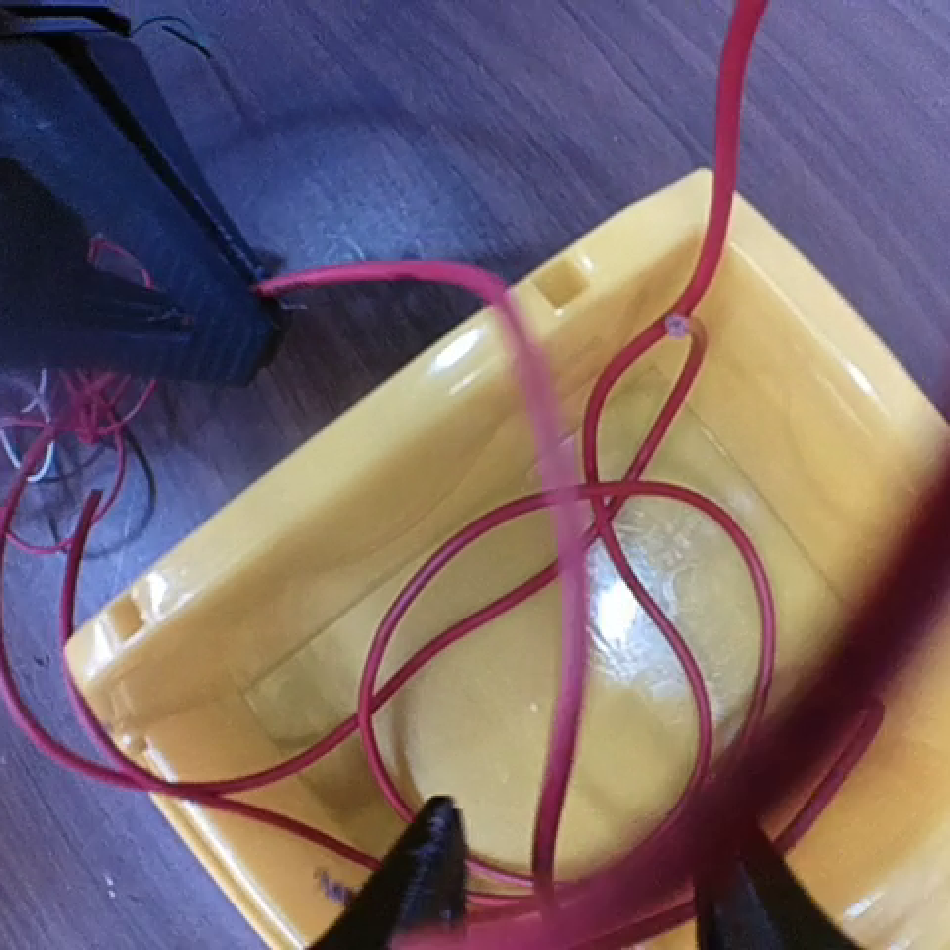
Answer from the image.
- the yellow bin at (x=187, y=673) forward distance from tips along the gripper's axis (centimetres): 2.8
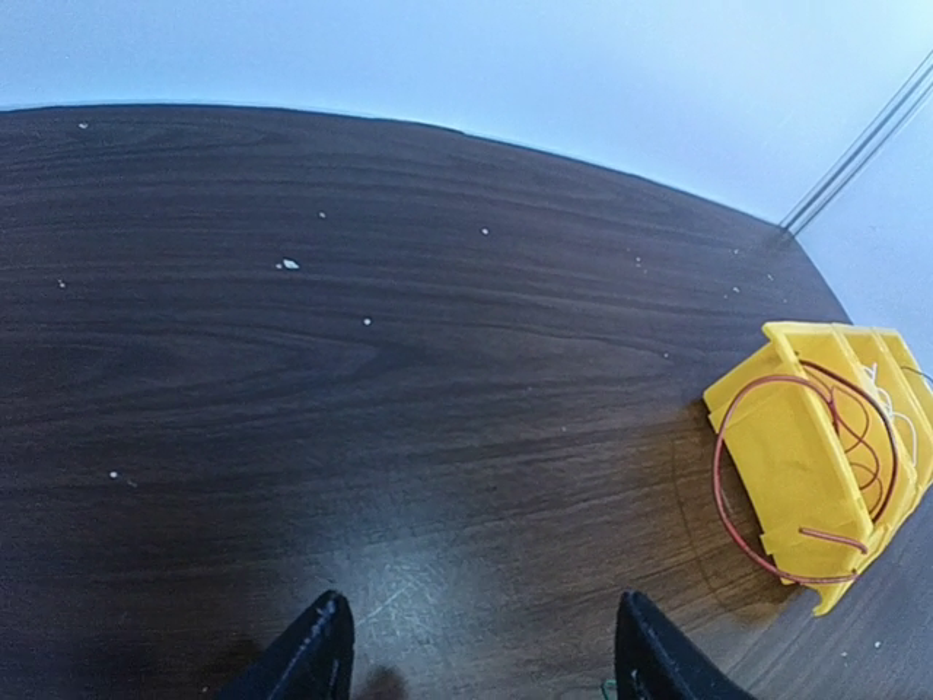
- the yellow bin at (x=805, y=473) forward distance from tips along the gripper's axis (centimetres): 13.4
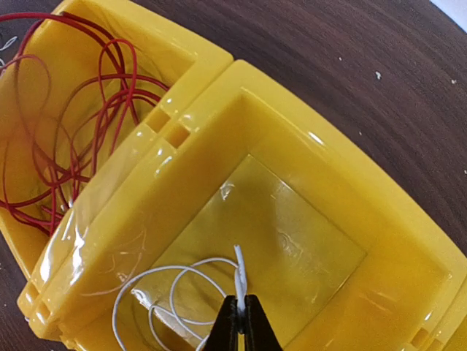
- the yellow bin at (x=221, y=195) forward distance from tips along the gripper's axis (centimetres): 6.8
